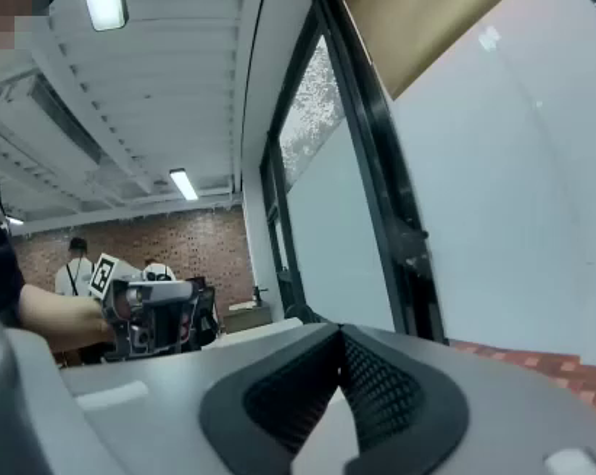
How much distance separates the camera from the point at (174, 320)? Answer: It's roughly 31.9 centimetres from the lens.
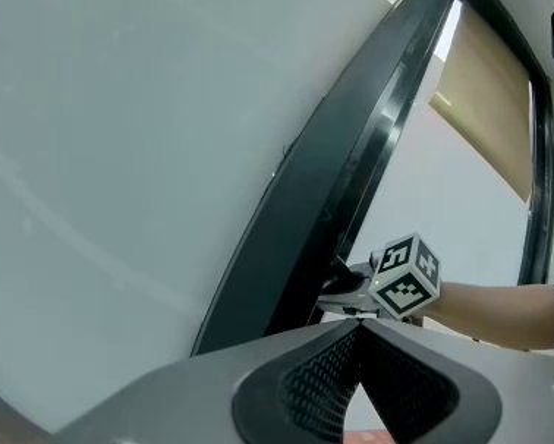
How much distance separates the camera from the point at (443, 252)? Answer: It's roughly 37.4 centimetres from the lens.
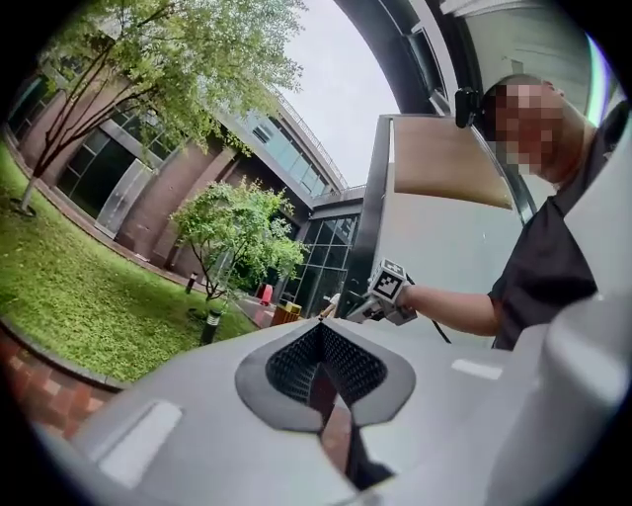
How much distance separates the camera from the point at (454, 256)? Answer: It's roughly 48.1 centimetres from the lens.
